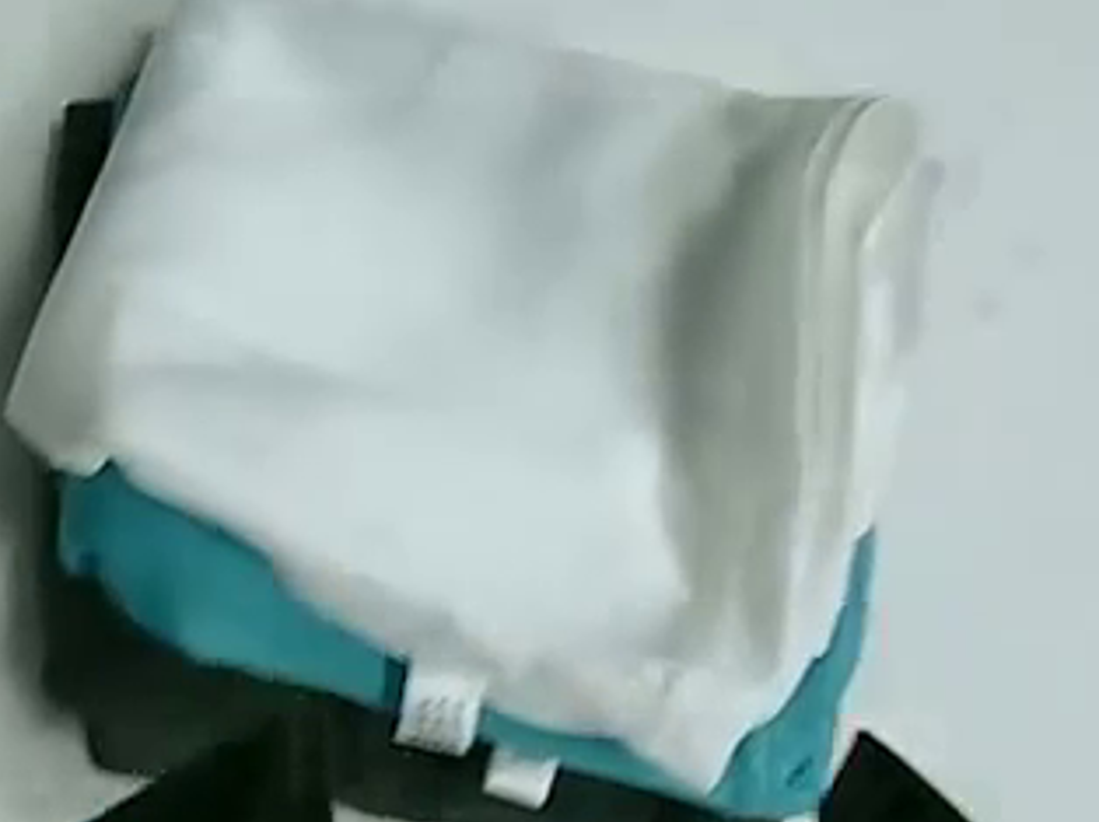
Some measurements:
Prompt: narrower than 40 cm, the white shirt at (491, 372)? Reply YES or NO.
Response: YES

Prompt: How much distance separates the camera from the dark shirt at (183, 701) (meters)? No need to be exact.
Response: About 0.30 m from the camera.

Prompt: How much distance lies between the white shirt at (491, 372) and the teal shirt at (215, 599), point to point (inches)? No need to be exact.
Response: Straight line: 3 in.

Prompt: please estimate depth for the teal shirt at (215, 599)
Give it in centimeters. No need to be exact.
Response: Looks like 28 cm.

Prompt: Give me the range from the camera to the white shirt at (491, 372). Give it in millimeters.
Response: Around 297 mm.

